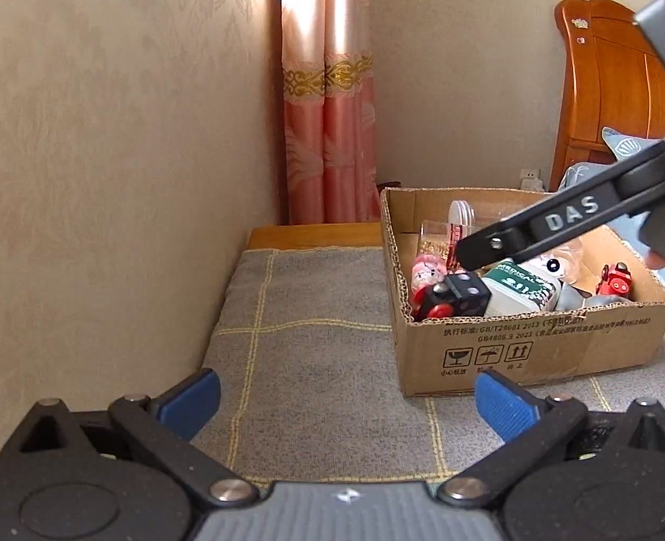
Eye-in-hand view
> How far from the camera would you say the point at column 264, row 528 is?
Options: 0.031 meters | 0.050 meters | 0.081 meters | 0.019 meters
0.050 meters
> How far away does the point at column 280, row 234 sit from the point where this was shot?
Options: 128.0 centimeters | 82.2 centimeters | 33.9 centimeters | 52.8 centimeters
52.8 centimeters
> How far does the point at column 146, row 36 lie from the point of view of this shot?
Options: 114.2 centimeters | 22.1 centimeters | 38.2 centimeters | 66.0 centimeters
22.1 centimeters
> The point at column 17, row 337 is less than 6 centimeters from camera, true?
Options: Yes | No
No
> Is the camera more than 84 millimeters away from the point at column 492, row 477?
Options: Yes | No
No
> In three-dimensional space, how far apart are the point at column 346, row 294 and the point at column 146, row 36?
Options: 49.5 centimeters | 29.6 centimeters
29.6 centimeters
